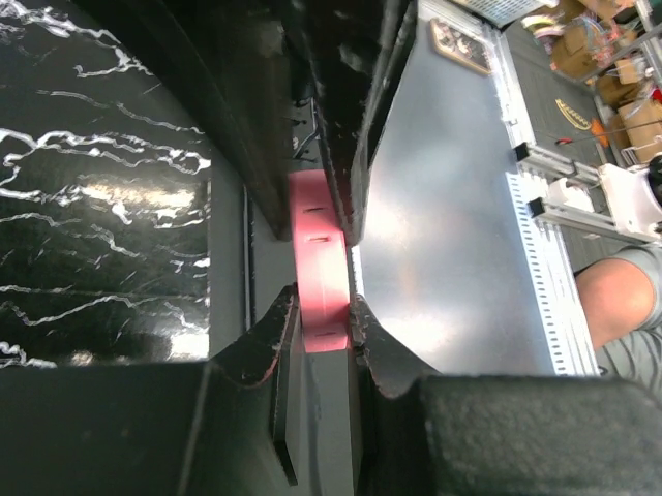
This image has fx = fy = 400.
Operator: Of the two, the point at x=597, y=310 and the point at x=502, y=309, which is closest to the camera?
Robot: the point at x=502, y=309
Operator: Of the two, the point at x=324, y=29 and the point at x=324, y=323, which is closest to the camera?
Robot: the point at x=324, y=29
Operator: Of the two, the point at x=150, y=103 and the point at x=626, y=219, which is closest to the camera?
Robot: the point at x=150, y=103
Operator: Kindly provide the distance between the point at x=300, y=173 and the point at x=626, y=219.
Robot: 35.0 inches
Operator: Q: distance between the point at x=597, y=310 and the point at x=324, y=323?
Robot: 30.3 inches
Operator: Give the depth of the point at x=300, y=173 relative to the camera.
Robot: 6.0 inches
